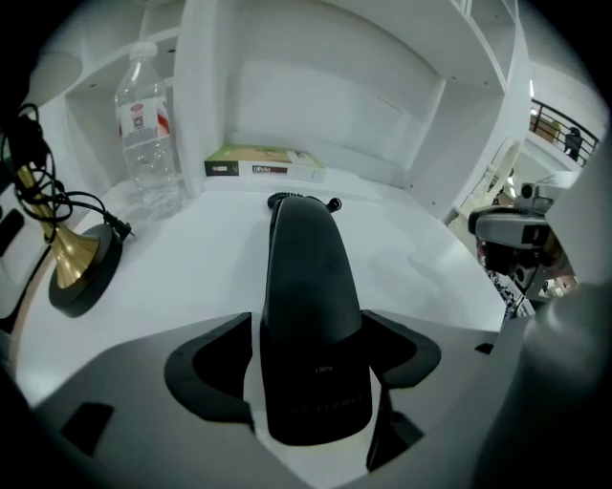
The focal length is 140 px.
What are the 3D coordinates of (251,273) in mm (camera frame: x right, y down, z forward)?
(-54, 29, 134)

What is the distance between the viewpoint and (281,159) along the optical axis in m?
0.280

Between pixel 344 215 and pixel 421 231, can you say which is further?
pixel 421 231

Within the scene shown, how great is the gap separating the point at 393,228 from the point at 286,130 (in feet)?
1.219

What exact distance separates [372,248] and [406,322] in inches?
4.28

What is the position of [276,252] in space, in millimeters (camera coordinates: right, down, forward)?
(-23, 6, 108)

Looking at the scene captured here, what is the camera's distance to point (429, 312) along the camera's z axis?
0.140 meters

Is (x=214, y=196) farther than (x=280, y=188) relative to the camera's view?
No

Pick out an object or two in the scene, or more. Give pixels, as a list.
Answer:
- handset (309, 314)

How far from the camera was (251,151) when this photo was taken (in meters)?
0.287

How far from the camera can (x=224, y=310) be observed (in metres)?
0.104

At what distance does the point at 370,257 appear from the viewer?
0.609 feet

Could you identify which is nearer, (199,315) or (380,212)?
(199,315)

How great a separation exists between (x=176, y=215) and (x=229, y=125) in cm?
30.1

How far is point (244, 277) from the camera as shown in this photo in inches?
5.10

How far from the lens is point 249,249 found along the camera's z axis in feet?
0.502

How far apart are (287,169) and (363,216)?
0.174m

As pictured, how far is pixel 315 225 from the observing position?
0.126 m
